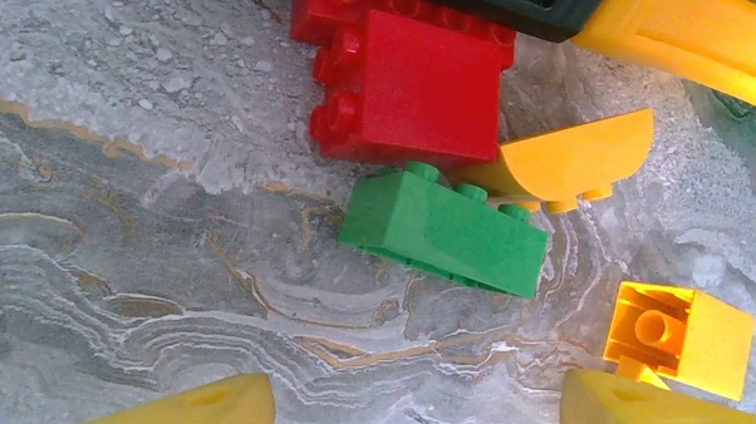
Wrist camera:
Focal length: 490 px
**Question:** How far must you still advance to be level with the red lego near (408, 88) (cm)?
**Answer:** The red lego near (408, 88) is 5.1 centimeters ahead.

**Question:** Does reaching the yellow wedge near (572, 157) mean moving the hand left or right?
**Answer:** Right, that's it.

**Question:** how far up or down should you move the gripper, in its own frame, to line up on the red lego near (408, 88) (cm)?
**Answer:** Go 4.8 centimeters up.

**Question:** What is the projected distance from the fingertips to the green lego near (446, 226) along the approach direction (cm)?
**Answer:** Roughly 4.1 centimeters ahead of the tips.

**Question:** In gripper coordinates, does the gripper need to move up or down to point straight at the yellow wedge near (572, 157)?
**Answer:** Move up.

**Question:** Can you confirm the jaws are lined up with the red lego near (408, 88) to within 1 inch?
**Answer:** No

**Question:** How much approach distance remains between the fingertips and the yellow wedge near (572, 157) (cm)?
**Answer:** 6.7 centimeters from the fingertips.

